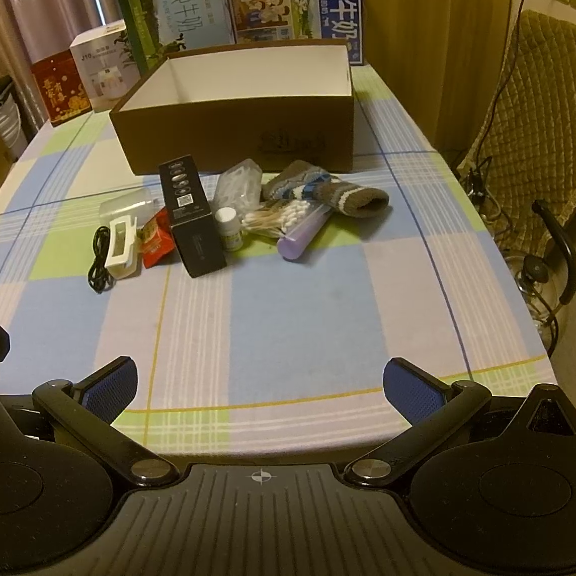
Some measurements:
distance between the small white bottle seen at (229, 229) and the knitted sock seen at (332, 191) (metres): 0.120
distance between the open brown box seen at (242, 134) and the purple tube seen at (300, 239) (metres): 0.185
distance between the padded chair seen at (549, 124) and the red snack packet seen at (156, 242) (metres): 0.857
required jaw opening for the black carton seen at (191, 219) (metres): 0.042
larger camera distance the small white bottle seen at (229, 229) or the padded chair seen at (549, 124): padded chair
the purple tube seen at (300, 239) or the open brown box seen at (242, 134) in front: purple tube
